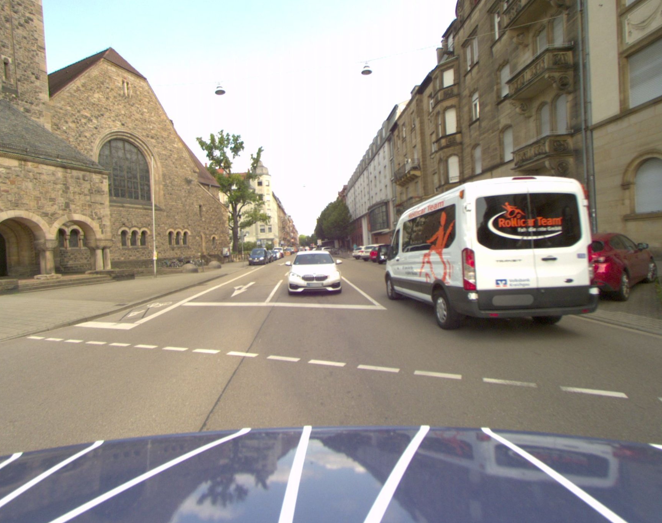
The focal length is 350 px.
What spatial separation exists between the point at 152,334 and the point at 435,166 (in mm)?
28922

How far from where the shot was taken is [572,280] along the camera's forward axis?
4.54m

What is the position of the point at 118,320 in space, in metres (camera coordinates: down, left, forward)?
(1.68, 6.14, 9.62)

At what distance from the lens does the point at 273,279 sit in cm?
1901

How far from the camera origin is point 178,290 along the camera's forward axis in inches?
609

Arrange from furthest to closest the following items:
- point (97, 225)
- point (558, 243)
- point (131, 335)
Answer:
point (97, 225)
point (131, 335)
point (558, 243)

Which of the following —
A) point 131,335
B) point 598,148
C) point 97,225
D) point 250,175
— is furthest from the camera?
point 250,175

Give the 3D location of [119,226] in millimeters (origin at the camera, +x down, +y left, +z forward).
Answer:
(-3049, 18205, 28503)

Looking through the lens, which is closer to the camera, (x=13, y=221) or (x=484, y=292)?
(x=484, y=292)

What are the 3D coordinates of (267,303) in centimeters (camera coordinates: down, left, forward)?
(132, 202, 1078)

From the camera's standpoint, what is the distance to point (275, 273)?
76.7ft

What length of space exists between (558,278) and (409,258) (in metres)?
4.47

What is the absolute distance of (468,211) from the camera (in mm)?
5144

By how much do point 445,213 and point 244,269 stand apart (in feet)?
86.0

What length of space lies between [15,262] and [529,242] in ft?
89.8

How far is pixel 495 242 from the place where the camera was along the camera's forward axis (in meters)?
4.54

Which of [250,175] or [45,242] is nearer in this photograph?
[45,242]

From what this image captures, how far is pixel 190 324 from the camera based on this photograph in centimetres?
842

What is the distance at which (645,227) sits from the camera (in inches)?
501

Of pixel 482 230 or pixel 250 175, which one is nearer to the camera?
pixel 482 230

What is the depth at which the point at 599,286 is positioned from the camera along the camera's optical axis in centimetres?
457

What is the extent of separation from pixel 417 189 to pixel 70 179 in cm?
2930

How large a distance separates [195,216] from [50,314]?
93.5 feet
